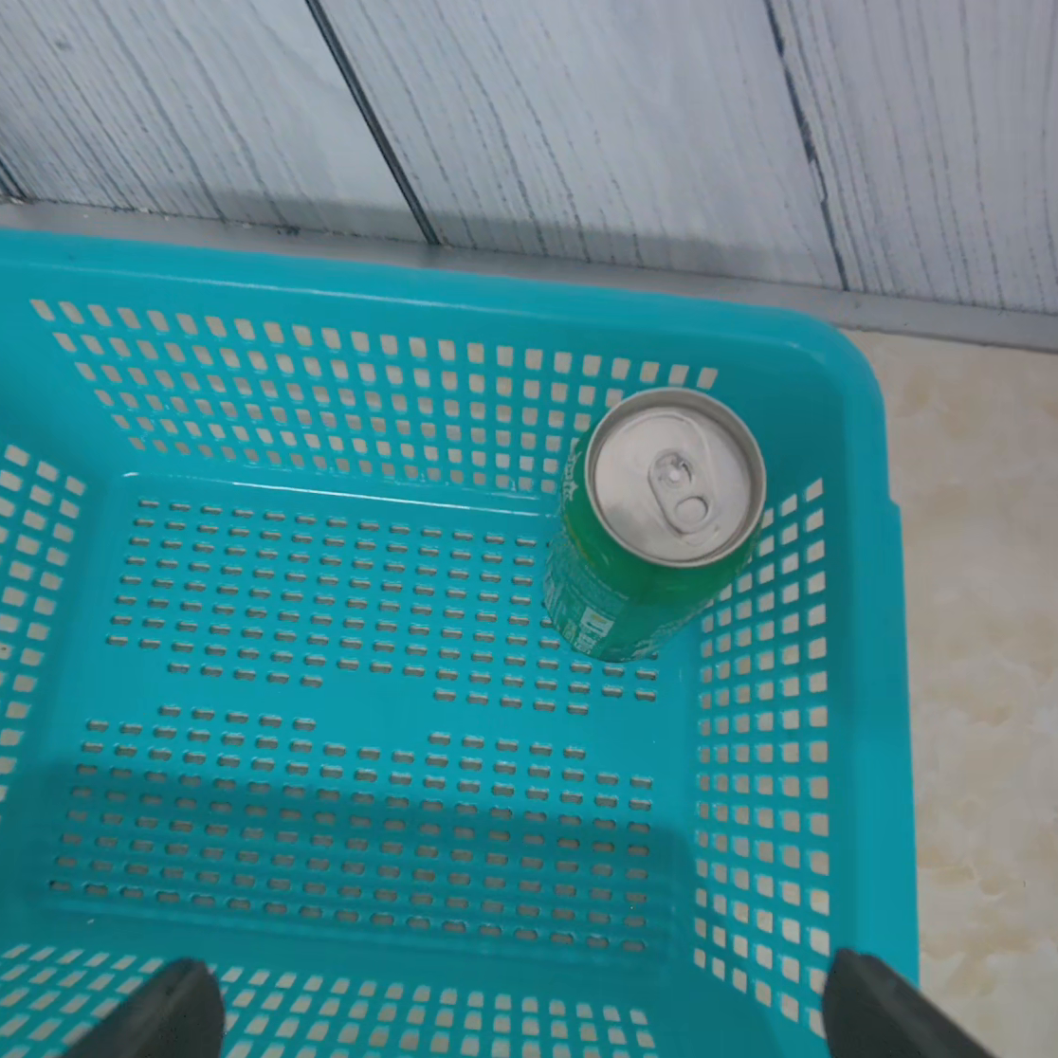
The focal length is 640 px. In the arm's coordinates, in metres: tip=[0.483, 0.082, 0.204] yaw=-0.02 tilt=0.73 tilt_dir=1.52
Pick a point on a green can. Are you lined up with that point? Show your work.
Green can: at (666, 471)
Where the gripper would land, going straight down: (517, 852)
Error right in the picture ≈ 0.044 m
Error up in the picture ≈ 0.111 m
Picture right, in the arm's axes = (cos(yaw), sin(yaw)) = (cos(-0.02), sin(-0.02)) = (1.000, -0.020)
Picture up, in the arm's axes = (-sin(yaw), cos(yaw)) = (0.020, 1.000)
Move = error right * picture right + error up * picture up = 0.044 * (1.000, -0.020) + 0.111 * (0.020, 1.000) = (0.046, 0.110) m
Goal = tip + move = (0.483, 0.082) + (0.046, 0.110) = (0.529, 0.192) m
Length of the move = sqrt(0.046^2 + 0.110^2) = 0.119 m
Lined up (within 0.02 m)? 0.119 >= 0.02, so no
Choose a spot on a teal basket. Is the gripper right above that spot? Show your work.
Teal basket: at (130, 684)
Where the gripper would land, going straight down: (517, 852)
Error right in the picture ≈ -0.174 m
Error up in the picture ≈ 0.065 m
Picture right, in the arm's axes = (cos(yaw), sin(yaw)) = (cos(-0.02), sin(-0.02)) = (1.000, -0.020)
Picture up, in the arm's axes = (-sin(yaw), cos(yaw)) = (0.020, 1.000)
Move = error right * picture right + error up * picture up = -0.174 * (1.000, -0.020) + 0.065 * (0.020, 1.000) = (-0.173, 0.068) m
Goal = tip + move = (0.483, 0.082) + (-0.173, 0.068) = (0.310, 0.150) m
Length of the move = sqrt((-0.173)^2 + 0.068^2) = 0.186 m
Lined up (within 0.02 m)? 0.186 >= 0.02, so no
